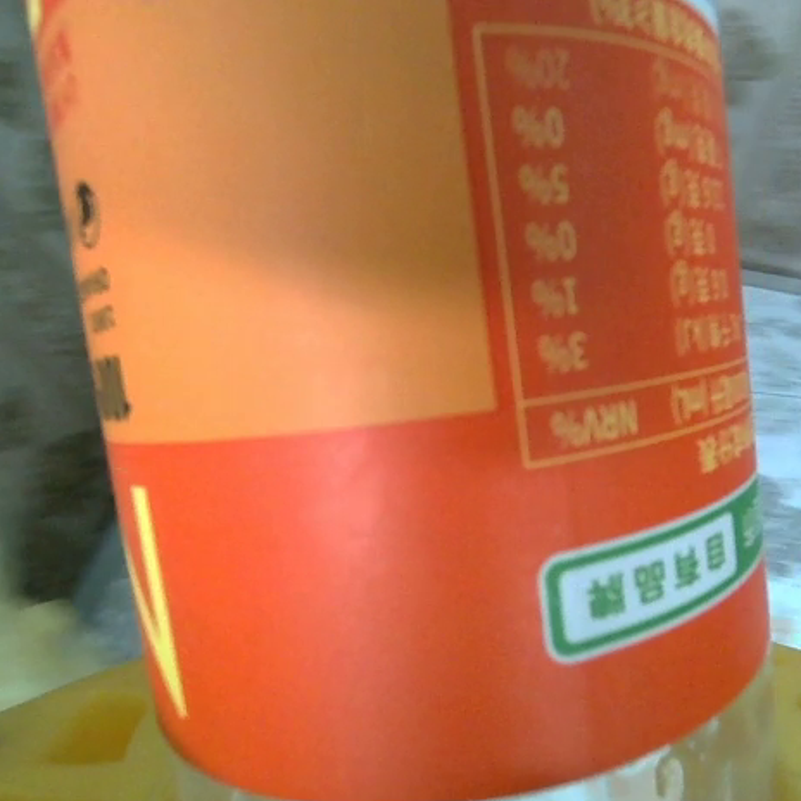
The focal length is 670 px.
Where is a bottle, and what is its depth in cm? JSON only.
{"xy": [408, 249], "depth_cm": 5.1}
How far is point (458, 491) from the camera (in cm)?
5.2
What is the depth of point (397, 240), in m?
0.051
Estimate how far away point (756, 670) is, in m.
0.065
